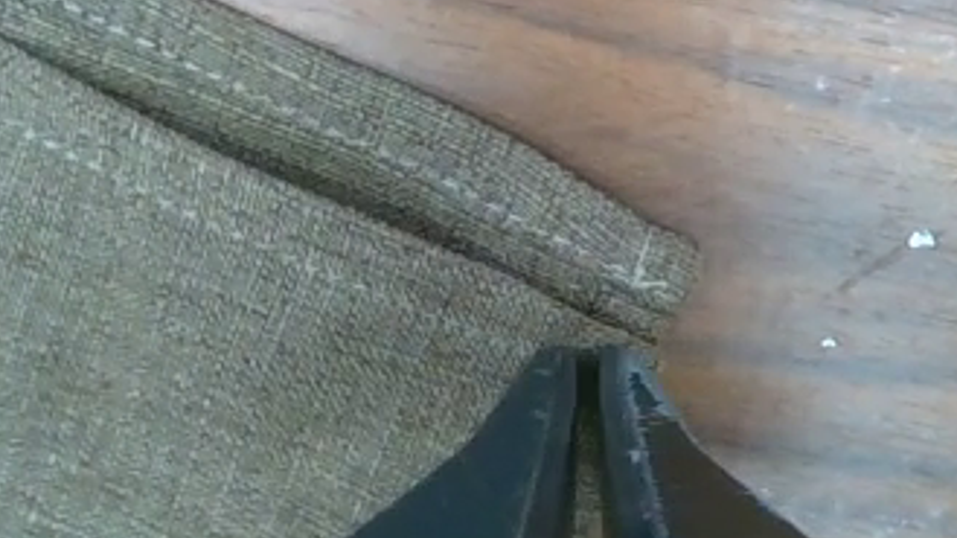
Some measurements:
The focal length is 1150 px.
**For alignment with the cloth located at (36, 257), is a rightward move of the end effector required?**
No.

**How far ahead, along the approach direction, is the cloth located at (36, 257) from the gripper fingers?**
1.3 cm.

